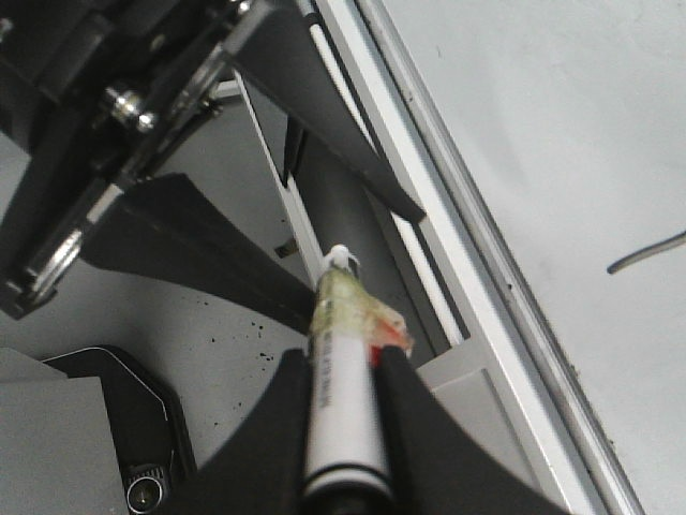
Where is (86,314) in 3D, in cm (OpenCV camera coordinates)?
(-51.0, 13.4, 103.4)

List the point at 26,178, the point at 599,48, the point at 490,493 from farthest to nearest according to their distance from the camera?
the point at 599,48
the point at 26,178
the point at 490,493

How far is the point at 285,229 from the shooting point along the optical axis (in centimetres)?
122.5

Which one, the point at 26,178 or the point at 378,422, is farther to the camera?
the point at 26,178

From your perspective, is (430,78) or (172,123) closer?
(172,123)

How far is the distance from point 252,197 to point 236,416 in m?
0.496

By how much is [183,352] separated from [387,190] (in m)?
0.984

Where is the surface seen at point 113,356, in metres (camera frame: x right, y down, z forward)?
(-0.405, 0.191, 0.915)

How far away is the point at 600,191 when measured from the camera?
0.205m

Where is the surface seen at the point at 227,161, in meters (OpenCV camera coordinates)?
(-0.288, -0.204, 1.265)

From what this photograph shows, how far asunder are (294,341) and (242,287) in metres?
0.966

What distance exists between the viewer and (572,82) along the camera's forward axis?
20.3 centimetres

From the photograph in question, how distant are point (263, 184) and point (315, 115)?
114.3 centimetres

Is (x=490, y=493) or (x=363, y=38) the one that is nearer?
(x=490, y=493)

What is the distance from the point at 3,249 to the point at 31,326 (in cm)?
100.7

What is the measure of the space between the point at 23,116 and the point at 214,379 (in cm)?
96.6

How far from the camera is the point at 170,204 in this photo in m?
0.147

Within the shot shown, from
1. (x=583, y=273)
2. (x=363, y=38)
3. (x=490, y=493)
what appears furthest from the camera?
(x=363, y=38)

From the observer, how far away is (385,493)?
0.243 ft

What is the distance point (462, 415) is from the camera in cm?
38.6

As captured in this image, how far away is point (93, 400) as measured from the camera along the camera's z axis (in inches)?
31.21

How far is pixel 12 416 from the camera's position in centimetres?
59.1

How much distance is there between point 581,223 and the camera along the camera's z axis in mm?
219
